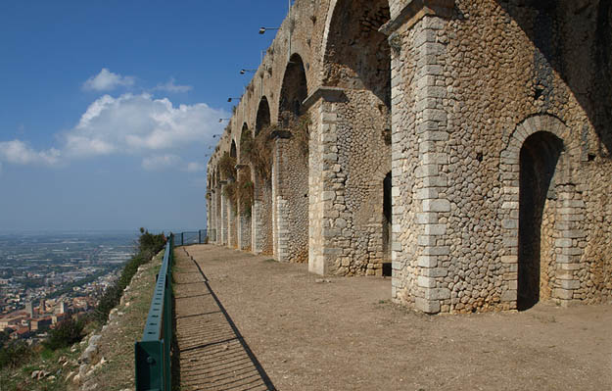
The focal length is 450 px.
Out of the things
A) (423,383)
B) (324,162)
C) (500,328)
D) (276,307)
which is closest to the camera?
(423,383)

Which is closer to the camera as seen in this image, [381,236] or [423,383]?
[423,383]

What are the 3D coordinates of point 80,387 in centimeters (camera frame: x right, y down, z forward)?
(-231, 197, 464)

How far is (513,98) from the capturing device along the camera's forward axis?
25.0 ft

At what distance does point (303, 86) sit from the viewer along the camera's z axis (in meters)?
16.0

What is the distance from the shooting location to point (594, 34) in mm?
8195

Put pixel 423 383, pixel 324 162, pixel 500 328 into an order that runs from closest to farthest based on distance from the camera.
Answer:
pixel 423 383 → pixel 500 328 → pixel 324 162

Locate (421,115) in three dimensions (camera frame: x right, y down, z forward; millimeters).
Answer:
(1871, -1300, 7316)

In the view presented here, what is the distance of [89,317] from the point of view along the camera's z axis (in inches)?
431

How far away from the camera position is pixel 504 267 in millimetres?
7441

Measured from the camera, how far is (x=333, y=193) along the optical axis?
11820 mm

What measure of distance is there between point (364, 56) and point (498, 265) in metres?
6.73

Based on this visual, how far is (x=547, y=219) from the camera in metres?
8.30

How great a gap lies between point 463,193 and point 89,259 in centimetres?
4639

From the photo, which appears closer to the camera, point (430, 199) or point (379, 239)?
point (430, 199)

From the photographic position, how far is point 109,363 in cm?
464

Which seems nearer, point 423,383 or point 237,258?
point 423,383

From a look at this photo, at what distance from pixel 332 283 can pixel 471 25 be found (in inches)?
245

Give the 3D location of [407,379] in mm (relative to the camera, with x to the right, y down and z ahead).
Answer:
(1008, 1822, 4473)

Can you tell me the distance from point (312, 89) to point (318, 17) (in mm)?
1887

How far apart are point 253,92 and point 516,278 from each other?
15.7m

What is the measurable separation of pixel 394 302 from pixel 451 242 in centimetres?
160

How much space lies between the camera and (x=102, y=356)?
5.06 meters
